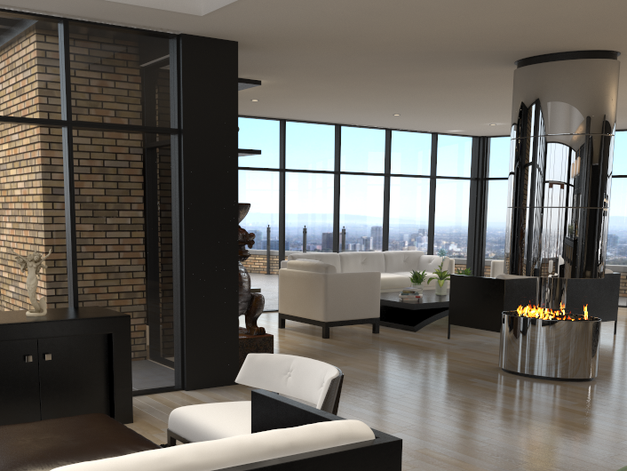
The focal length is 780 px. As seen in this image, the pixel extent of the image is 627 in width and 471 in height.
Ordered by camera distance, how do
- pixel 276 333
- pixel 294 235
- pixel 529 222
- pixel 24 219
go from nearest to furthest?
pixel 24 219, pixel 529 222, pixel 276 333, pixel 294 235

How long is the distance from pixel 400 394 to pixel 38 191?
312 cm

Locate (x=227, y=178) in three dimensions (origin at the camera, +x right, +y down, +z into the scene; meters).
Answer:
(-0.68, -0.45, 6.34)

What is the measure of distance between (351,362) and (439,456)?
9.83 ft

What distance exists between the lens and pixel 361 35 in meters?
6.13

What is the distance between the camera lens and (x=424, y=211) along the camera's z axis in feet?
43.0

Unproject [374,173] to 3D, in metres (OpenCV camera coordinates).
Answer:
(0.94, -0.94, 12.40)

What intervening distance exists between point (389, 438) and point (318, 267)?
22.4ft

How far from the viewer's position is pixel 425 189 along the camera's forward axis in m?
13.1

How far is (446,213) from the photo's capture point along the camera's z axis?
1340 centimetres

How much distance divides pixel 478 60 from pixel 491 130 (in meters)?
5.79

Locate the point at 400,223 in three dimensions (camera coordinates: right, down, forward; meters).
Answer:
(1.39, -0.18, 12.81)

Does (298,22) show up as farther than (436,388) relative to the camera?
No

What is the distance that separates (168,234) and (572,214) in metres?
3.34

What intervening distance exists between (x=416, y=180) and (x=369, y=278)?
4079 mm

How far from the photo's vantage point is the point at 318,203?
11866 millimetres

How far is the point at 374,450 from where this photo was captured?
224cm

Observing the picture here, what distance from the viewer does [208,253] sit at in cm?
625

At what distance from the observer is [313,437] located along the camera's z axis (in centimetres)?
219

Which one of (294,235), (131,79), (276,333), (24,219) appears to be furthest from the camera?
(294,235)

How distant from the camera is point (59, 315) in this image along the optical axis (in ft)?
16.8

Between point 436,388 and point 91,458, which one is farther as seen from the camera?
point 436,388

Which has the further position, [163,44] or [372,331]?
[372,331]
